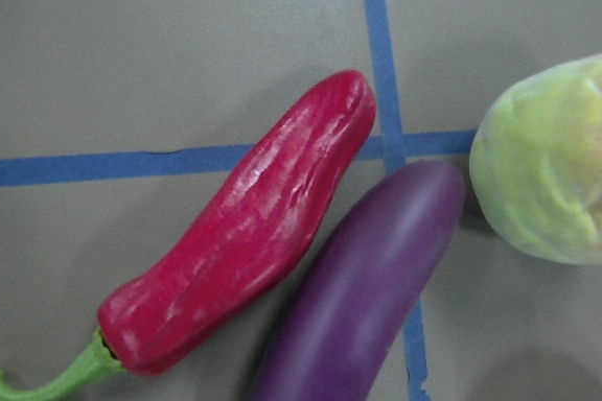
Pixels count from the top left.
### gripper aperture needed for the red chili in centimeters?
3.5 cm

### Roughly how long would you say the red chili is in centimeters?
13.5 cm

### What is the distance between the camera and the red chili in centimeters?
16.1 cm

